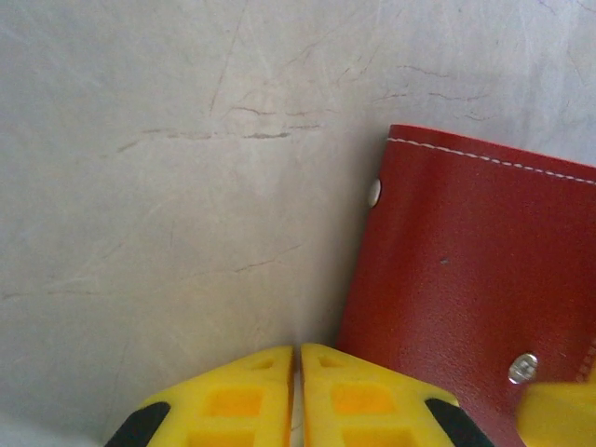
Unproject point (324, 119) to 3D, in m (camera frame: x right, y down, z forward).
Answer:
(0.007, -0.022, 0.078)

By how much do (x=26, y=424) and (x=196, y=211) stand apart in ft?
0.147

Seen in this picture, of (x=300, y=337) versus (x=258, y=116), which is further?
(x=300, y=337)

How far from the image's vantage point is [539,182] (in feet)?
0.266

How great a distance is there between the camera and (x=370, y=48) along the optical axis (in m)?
0.079

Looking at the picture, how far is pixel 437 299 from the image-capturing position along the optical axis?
0.086 metres

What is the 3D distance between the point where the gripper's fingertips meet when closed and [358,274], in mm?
28

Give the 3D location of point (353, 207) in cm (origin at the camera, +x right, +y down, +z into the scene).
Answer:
(1.5, -0.4, 9.0)

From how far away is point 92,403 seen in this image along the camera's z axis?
2.59 inches

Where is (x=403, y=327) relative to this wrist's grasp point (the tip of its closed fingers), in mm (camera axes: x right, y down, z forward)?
(26, -11, -6)

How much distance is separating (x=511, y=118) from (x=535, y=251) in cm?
5.9

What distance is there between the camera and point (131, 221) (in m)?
0.061

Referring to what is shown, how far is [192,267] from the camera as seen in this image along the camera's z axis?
0.070 metres

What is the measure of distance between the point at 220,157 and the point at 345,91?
32 millimetres

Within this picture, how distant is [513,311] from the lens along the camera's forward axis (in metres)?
0.088

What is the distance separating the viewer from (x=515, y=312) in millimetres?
89

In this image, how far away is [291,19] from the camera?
67 millimetres

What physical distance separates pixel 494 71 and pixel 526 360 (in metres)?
0.083

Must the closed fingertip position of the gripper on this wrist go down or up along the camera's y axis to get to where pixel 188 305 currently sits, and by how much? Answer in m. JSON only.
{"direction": "up", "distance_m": 0.019}

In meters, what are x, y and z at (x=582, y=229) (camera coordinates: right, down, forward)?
(0.068, 0.001, 0.085)

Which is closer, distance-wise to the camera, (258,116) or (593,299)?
(258,116)

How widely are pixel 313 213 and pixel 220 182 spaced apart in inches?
0.95

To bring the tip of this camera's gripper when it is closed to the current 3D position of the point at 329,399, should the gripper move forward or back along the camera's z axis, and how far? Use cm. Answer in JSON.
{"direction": "back", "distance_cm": 2.9}

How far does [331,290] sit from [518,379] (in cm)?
5.4
